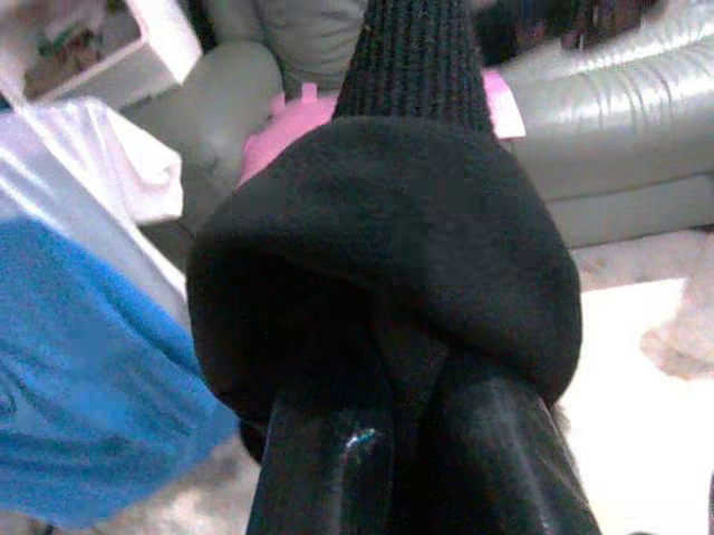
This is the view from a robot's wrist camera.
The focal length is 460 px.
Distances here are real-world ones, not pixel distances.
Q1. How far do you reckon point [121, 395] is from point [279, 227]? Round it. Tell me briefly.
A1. Around 74 cm.

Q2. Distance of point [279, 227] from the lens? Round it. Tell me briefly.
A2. Around 6 cm.

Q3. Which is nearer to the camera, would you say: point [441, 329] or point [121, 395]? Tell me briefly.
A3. Point [441, 329] sits closer.

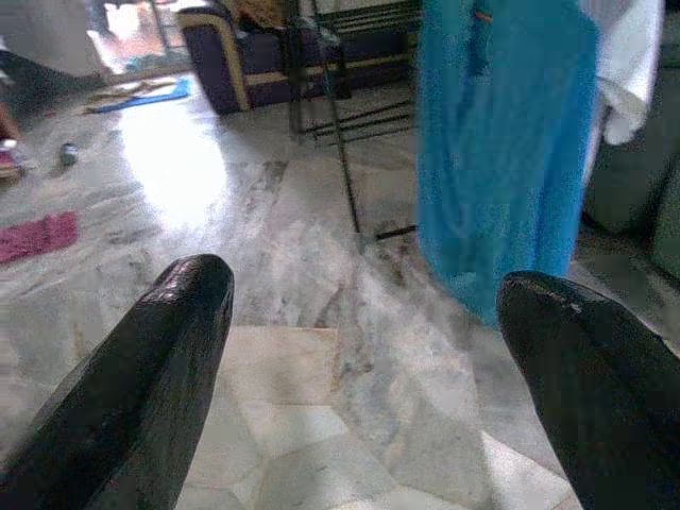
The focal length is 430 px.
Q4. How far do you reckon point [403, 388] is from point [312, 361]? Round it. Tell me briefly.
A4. Around 21 cm.

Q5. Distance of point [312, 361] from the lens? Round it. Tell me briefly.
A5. Around 97 cm.

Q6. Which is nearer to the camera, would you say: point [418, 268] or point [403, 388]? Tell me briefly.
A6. Point [403, 388] sits closer.

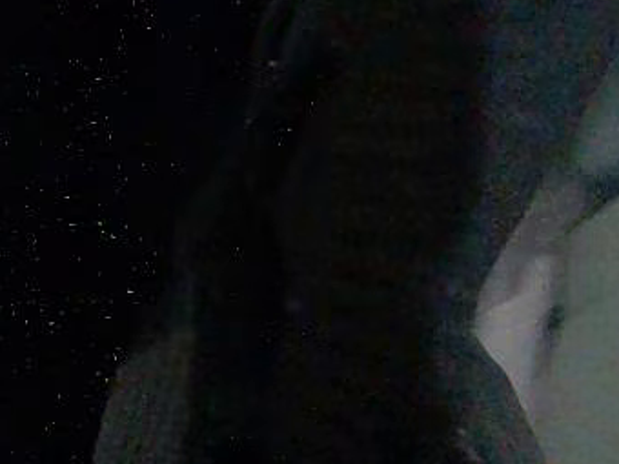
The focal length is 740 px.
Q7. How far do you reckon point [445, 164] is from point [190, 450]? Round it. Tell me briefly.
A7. Around 3 cm.

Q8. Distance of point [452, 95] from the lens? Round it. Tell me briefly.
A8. Around 7 cm.

